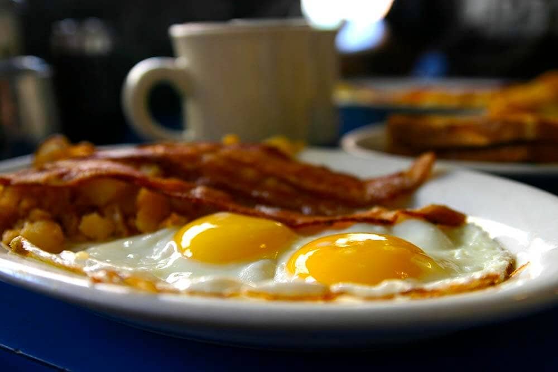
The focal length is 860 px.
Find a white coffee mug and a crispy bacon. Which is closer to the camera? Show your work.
White coffee mug: pixel (241, 81), depth: about 44.1 cm
Crispy bacon: pixel (270, 176), depth: about 32.0 cm
Depths: 32.0 < 44.1
Answer: crispy bacon
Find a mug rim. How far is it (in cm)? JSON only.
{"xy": [241, 27], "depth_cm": 43.1}
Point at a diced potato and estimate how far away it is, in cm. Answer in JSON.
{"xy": [103, 191], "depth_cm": 29.9}
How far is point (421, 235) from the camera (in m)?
0.278
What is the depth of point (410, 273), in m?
0.251
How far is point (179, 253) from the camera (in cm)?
27.1
